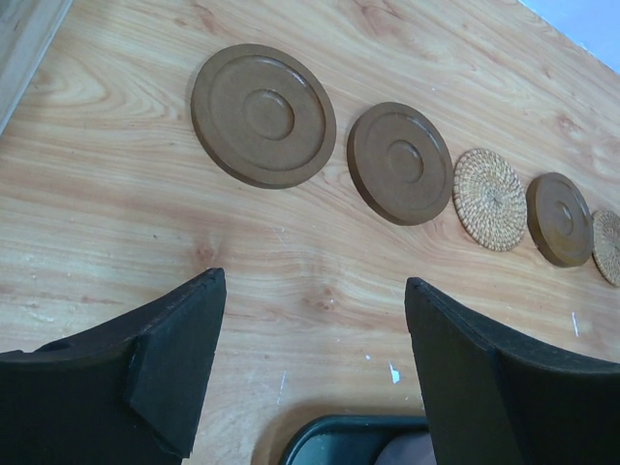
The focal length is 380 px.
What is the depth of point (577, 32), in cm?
53.2
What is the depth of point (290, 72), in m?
0.29
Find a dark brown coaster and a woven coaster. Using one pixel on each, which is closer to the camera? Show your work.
Dark brown coaster: pixel (263, 116), depth ≈ 27.6 cm
Woven coaster: pixel (489, 194), depth ≈ 37.7 cm
Comparison: 27.6 < 37.7
Closer to the camera: dark brown coaster
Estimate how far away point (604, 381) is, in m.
0.05
